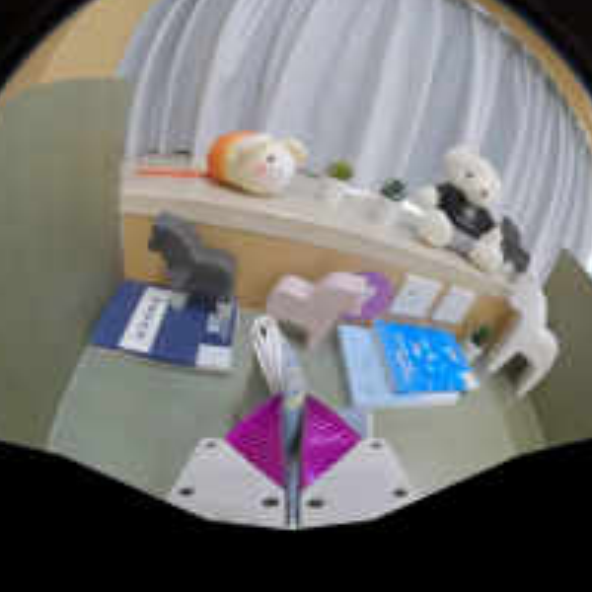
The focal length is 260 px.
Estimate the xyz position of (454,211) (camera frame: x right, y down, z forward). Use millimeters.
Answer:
(341, -180, 458)

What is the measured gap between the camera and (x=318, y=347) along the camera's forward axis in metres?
0.462

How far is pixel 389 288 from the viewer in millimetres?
468

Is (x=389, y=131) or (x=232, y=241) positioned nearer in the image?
(x=232, y=241)

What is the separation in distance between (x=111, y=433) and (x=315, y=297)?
1.169 feet

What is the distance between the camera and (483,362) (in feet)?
1.777

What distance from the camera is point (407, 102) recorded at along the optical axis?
59.3 cm

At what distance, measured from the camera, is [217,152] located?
388mm

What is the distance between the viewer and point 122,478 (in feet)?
0.628

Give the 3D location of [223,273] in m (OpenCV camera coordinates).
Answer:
(-0.101, -0.031, 0.353)

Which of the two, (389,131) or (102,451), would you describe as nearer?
(102,451)

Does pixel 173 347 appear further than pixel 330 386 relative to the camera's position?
No

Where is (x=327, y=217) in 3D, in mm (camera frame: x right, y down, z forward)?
(54, -134, 428)

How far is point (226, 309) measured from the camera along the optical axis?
0.397 m

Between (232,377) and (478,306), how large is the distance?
1.840 ft

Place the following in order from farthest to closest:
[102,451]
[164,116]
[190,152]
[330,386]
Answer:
[190,152] > [164,116] > [330,386] > [102,451]

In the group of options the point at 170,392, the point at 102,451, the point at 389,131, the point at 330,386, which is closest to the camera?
the point at 102,451

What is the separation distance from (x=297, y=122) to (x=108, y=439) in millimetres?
925

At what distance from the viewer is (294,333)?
1.562 ft

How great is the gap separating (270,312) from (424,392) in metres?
0.309

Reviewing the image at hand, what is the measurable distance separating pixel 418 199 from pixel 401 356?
32.6cm

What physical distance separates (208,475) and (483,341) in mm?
654

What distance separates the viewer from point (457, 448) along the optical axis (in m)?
0.329
